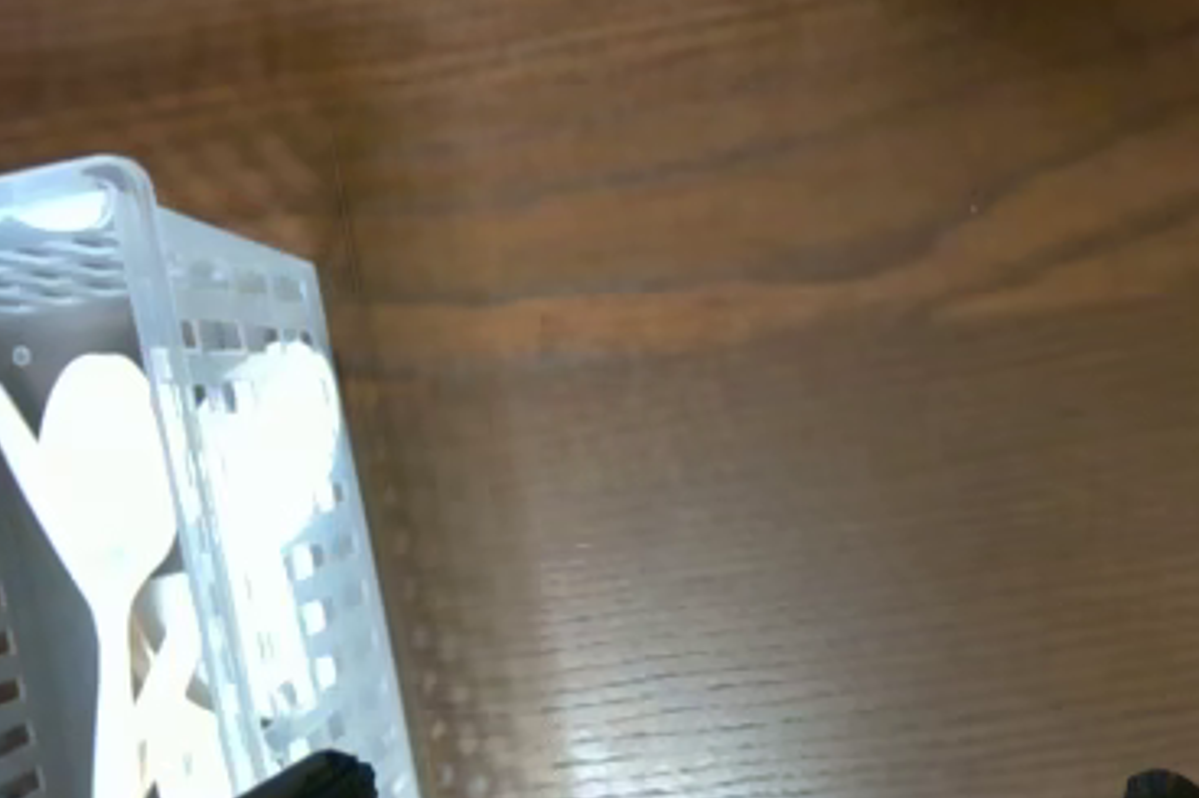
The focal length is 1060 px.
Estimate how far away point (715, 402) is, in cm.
28.2
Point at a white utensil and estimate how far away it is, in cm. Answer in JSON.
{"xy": [92, 480], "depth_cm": 27.7}
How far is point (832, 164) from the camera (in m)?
0.274
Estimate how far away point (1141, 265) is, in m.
0.270
